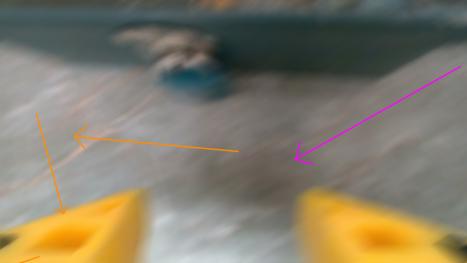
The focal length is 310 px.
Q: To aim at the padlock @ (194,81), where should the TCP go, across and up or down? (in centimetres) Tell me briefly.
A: Approximately 1.1cm to the left and 2.4cm up.
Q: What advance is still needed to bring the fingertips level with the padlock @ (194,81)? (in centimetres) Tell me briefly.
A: 3.7cm or so.
